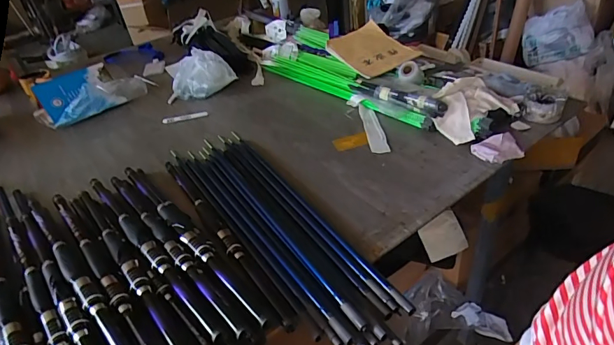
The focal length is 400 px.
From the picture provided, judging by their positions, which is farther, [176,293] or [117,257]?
[117,257]

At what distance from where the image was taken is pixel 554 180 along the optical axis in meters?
1.344

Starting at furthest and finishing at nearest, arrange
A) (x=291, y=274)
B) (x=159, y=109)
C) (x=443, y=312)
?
1. (x=443, y=312)
2. (x=159, y=109)
3. (x=291, y=274)

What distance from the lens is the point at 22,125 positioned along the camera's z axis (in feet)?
4.012

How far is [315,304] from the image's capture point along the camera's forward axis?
0.563 meters

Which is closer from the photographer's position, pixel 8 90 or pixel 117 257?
pixel 117 257

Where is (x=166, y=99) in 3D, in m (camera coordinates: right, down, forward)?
(-0.418, -0.217, 1.195)

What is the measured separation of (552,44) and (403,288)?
1971 mm

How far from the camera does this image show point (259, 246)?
0.671 metres

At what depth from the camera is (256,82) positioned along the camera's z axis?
1.261 meters

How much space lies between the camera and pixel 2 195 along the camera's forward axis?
32.00 inches

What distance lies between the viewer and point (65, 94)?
1145mm

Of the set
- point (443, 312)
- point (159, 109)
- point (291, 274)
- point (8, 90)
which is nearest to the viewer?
point (291, 274)

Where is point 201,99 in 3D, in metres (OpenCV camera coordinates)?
(-0.309, -0.214, 1.182)

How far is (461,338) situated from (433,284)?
0.235 metres

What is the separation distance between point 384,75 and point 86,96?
828 mm

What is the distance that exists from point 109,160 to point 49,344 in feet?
1.665

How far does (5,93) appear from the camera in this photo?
54.02 inches

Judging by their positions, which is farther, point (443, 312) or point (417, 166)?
point (443, 312)

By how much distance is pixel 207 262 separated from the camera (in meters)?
0.615

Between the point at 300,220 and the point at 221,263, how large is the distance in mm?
161

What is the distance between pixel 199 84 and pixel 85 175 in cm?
41.3

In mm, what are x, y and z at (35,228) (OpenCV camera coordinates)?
(-475, 97, 704)
